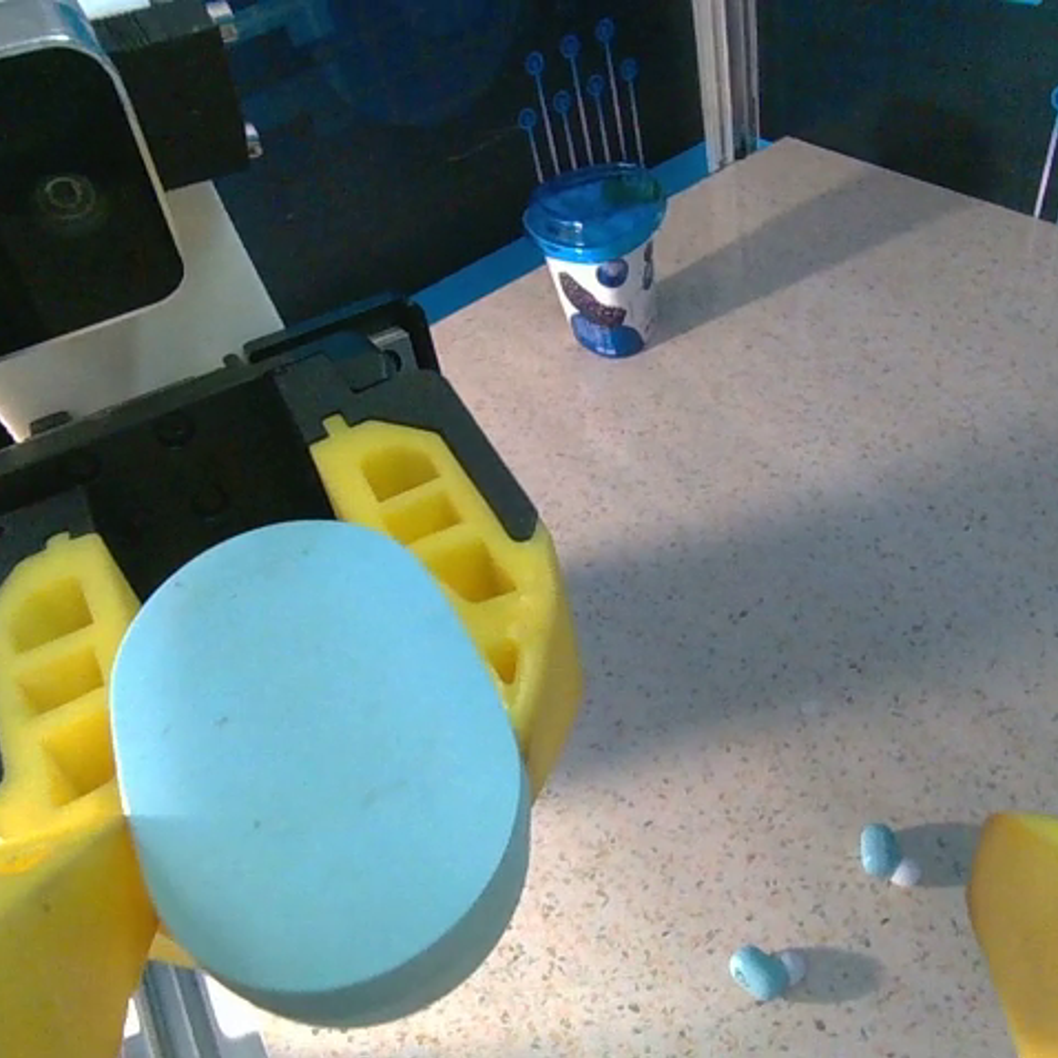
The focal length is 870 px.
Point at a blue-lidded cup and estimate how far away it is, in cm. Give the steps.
Pixel: (596, 262)
Edges: (578, 342), (601, 164)
Span in the image = √((601 - 578)² + (342 - 164)²) = 179 px
Physical span ≈ 12.2 cm
Distance = focal length · physical span / span in the image = 870 · 12.2 / 179 = 59.3 cm
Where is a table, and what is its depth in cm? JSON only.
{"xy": [901, 443], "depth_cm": 51.6}
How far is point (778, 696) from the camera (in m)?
0.421
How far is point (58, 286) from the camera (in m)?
0.124
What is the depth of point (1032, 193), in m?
0.639
